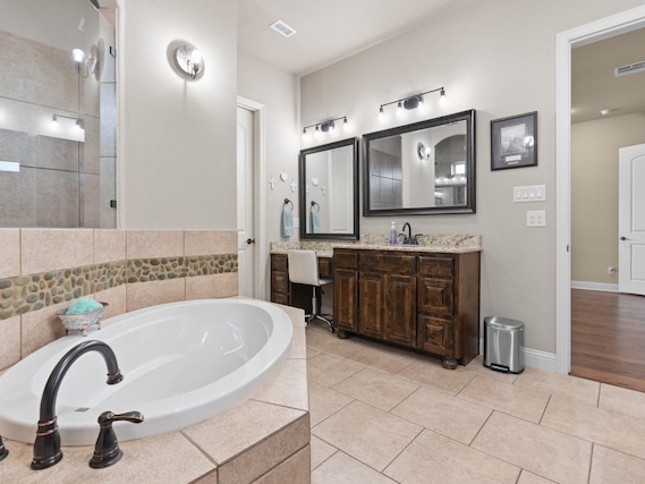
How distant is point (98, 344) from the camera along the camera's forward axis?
0.81 meters

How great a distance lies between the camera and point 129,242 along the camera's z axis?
1663mm

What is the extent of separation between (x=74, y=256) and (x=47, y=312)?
240mm

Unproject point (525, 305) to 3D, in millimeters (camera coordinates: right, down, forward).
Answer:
(1463, 460, 2403)

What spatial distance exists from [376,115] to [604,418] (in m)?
2.78

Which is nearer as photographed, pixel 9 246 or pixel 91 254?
pixel 9 246

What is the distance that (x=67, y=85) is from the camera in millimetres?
1594

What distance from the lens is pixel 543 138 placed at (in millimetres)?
2300

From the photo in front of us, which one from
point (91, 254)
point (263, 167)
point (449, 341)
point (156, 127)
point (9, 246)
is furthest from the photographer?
point (263, 167)

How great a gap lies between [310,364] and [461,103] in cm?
238

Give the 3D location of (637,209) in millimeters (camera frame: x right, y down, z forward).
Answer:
(4315, -449, 4607)

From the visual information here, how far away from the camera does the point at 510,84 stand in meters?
2.44

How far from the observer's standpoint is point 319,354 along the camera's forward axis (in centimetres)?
259

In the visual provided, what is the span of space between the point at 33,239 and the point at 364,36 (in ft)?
10.1

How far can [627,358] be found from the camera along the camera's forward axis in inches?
96.8

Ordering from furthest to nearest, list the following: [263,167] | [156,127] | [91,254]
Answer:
[263,167], [156,127], [91,254]

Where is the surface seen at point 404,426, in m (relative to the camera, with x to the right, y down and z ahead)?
(0.40, 0.91, 1.62)

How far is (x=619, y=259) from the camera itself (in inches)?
191

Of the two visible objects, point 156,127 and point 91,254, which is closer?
point 91,254

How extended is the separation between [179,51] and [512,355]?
2.83 m

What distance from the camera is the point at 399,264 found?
252 centimetres

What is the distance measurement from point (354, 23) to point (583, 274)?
5.13 metres
